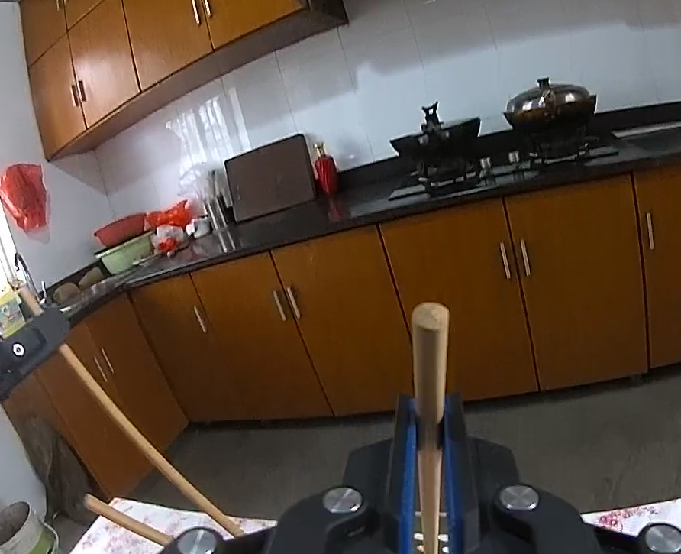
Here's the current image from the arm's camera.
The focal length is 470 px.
Can you tell how far the surface at (679, 125) is from the camera? Give it in metres.
1.34
If you measured from the camera, would the surface at (39, 148) or the surface at (421, 247) be closer?
surface at (421, 247)
I want to know how far the surface at (491, 354) is from the camera. Give it in metres.
1.40
Give me the range from the camera to the surface at (514, 154). Give it in metres.
1.36
Camera-to-surface at (95, 459) range? Give it in metres.
1.50
